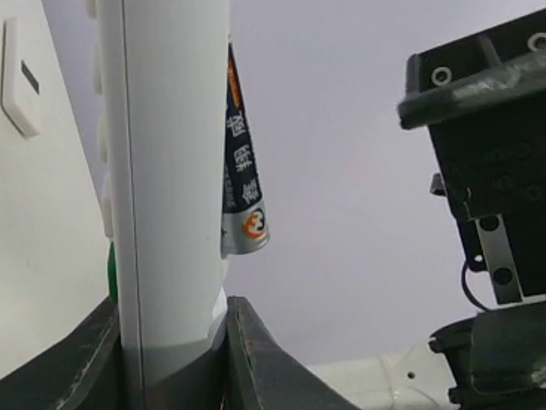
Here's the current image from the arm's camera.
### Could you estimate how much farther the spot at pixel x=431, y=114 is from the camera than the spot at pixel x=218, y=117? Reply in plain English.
In this image, the spot at pixel x=431, y=114 is behind the spot at pixel x=218, y=117 by roughly 5.9 cm.

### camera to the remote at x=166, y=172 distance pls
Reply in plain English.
The estimated depth of the remote at x=166, y=172 from the camera is 8.8 cm.

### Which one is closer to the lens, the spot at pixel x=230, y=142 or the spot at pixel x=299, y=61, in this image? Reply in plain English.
Between the spot at pixel x=230, y=142 and the spot at pixel x=299, y=61, the lens is nearest to the spot at pixel x=230, y=142.

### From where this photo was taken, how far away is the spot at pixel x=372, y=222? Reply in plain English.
Relative to the camera, the spot at pixel x=372, y=222 sits at a depth of 81.1 cm.

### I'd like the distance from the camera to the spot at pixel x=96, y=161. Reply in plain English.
The z-distance from the camera to the spot at pixel x=96, y=161 is 78.9 cm.

